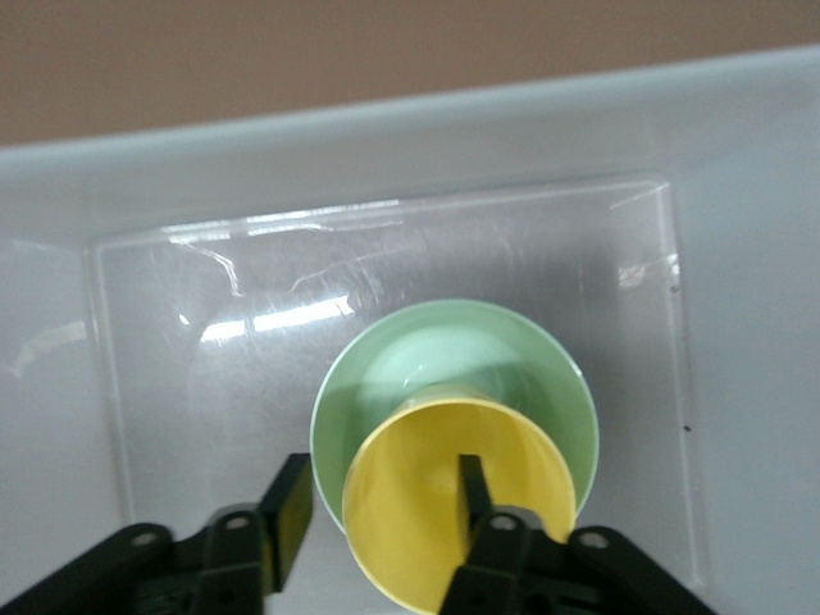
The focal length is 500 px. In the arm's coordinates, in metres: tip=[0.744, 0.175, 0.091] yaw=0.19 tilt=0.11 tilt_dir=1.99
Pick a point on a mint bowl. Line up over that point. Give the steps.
Mint bowl: pixel (525, 352)
Going straight down, the gripper lands at: (395, 452)
Gap right in the image ≈ 0.061 m
Gap up in the image ≈ 0.044 m
Image right, in the arm's axes = (cos(yaw), sin(yaw)) = (cos(0.19), sin(0.19)) = (0.982, 0.189)
Image up, in the arm's axes = (-sin(yaw), cos(yaw)) = (-0.189, 0.982)
Move = gap right * image right + gap up * image up = 0.061 * (0.982, 0.189) + 0.044 * (-0.189, 0.982) = (0.052, 0.055) m
Goal = tip + move = (0.744, 0.175) + (0.052, 0.055) = (0.796, 0.230) m
Distance to move = sqrt(0.052^2 + 0.055^2) = 0.076 m
Already lined up (within 0.02 m)? 0.076 >= 0.02, so no
